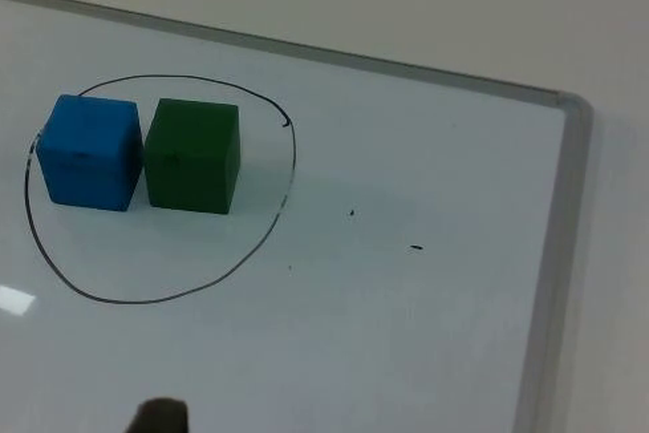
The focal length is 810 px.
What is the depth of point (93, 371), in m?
0.435
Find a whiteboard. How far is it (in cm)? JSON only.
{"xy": [355, 372], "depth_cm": 42.8}
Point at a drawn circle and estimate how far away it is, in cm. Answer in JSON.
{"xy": [69, 218], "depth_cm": 51.0}
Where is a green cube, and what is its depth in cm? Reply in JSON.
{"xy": [193, 136], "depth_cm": 47.8}
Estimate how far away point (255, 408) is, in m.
0.416
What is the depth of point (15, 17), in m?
0.658
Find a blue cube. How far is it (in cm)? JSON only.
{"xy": [89, 145], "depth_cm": 47.8}
